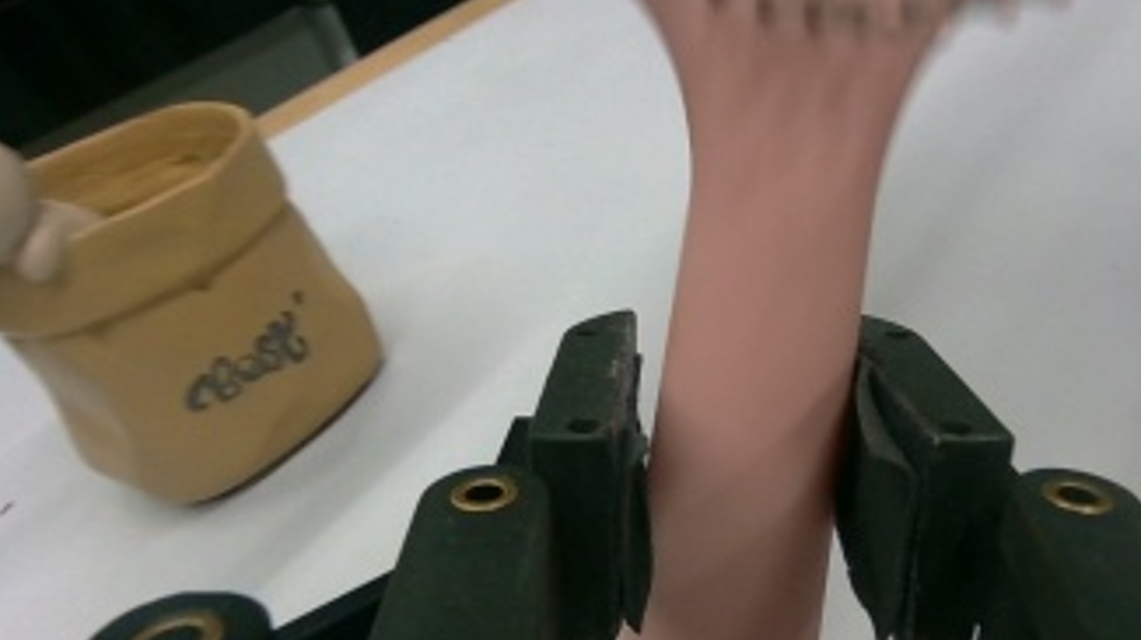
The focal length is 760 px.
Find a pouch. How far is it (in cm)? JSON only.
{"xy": [187, 323], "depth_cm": 17.8}
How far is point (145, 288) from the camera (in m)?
0.169
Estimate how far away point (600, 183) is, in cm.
29.0
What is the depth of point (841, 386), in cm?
9.1
